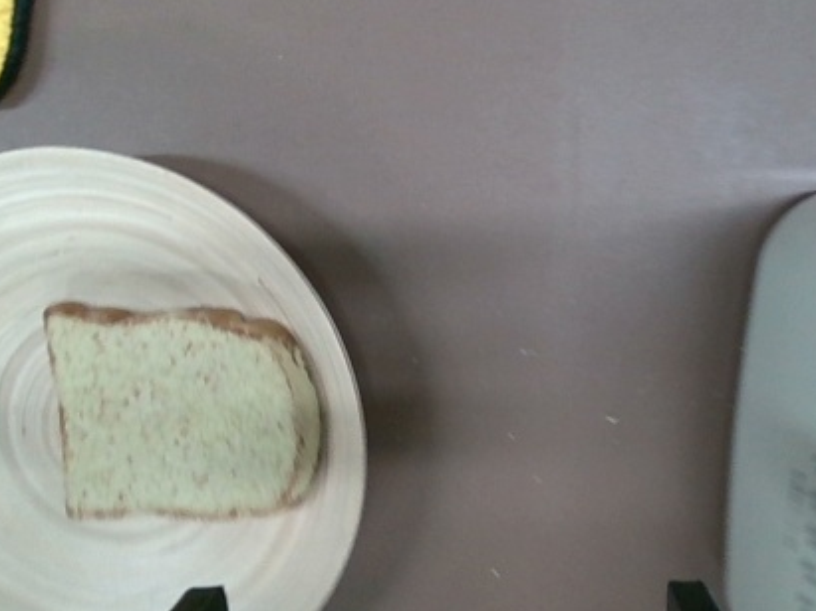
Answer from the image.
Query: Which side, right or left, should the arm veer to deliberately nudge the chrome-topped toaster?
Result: Right
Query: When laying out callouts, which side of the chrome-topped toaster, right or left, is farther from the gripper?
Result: Right
